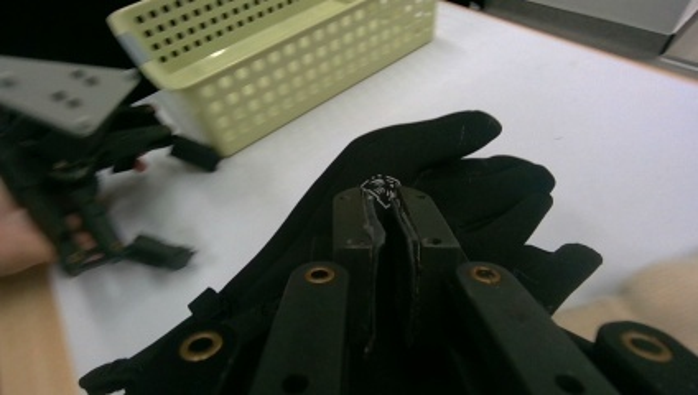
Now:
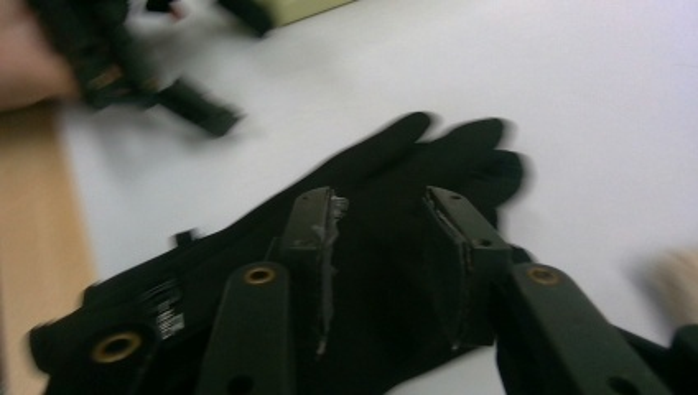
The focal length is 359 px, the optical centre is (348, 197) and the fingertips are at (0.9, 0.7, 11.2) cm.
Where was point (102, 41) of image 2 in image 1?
[76, 221]
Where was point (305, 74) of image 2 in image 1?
[249, 199]
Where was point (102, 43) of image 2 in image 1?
[76, 223]
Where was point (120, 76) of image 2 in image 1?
[93, 243]
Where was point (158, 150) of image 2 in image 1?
[132, 288]
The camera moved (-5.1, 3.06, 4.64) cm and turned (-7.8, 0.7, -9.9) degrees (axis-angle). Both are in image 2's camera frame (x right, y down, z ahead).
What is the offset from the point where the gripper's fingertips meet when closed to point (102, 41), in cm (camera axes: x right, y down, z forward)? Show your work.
In image 1: (76, 221)
Lens distortion: small
With the camera's turn undone = (76, 221) rotated by (7.8, -0.7, 9.9) degrees = (71, 124)
Parallax in y = 124 - 41 = 83 px
Pixels from centre = 124 - 197 = -73 px
Depth = (focal length · move down - pixels from centre · move ahead) / parallax = (359 · 3.06 - (-73) · 4.64) / 83 = (1098.54 - (-338.72)) / 83 = 1437.26 / 83 = 17.3 cm
Right of the camera ≈ -12.0 cm
Down from the camera ≈ -7.6 cm
Offset = (right, down, depth) - fingertips = (-12.0, -7.6, 17.3) - (0.9, 0.7, 11.2) = (-12.9, -8.3, 6.1) cm
Is that point where the fingertips would close? no
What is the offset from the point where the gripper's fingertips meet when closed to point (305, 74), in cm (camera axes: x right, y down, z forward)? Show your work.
In image 1: (249, 199)
Lens distortion: small
With the camera's turn undone = (249, 199) rotated by (7.8, -0.7, 9.9) degrees = (248, 132)
Parallax in y = 132 - 74 = 58 px
Pixels from centre = 132 - 197 = -65 px
Depth = (focal length · move down - pixels from centre · move ahead) / parallax = (359 · 3.06 - (-65) · 4.64) / 58 = (1098.54 - (-301.6)) / 58 = 1400.14 / 58 = 24.1 cm
Right of the camera = (x - centre x) · depth / focal length = (305 - 348) · 24.1 / 359 = -2.9 cm
Down from the camera = (y - centre y) · depth / focal length = (74 - 197) · 24.1 / 359 = -8.3 cm
Offset = (right, down, depth) - fingertips = (-2.9, -8.3, 24.1) - (0.9, 0.7, 11.2) = (-3.8, -9.0, 12.9) cm
Is that point where the fingertips would close? no
